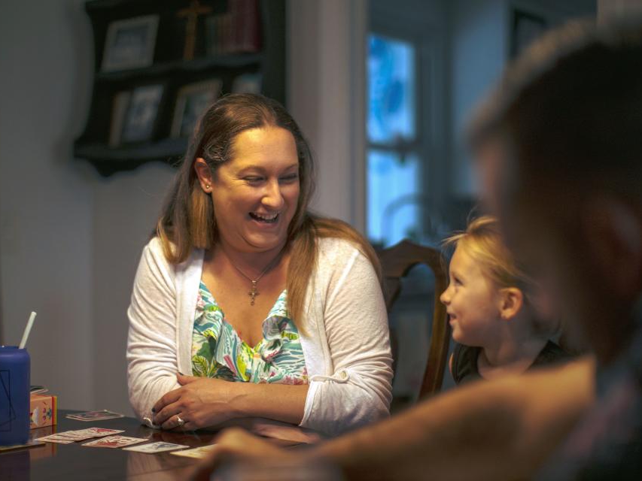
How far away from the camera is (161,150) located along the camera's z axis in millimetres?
3260

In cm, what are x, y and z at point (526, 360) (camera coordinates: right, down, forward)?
(40, 23, 156)

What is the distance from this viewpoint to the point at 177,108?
3.30 m

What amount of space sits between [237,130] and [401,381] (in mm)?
2856

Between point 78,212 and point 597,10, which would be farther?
point 78,212

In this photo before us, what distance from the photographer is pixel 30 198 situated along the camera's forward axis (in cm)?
342

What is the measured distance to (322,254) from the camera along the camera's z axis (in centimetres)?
187

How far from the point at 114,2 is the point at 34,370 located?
5.24ft

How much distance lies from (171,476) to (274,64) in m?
2.11

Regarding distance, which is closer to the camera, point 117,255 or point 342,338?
point 342,338

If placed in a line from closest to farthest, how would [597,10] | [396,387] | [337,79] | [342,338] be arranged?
[342,338]
[597,10]
[337,79]
[396,387]

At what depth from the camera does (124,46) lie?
3455mm

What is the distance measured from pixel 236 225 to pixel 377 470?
4.23 feet

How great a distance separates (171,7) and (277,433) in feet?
7.64

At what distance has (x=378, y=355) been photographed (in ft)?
5.66

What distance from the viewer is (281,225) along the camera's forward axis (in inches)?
73.3

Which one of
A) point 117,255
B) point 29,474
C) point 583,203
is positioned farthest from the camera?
point 117,255

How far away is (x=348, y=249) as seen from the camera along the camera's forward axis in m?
1.86

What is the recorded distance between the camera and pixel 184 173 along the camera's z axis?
1.96 metres

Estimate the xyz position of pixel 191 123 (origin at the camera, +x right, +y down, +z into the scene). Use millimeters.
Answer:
(-517, -467, 3236)

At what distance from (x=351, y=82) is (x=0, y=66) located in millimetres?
1443

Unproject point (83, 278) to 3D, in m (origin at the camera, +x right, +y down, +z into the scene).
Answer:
(-1.07, 0.17, 3.65)

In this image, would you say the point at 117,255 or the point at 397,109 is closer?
the point at 117,255
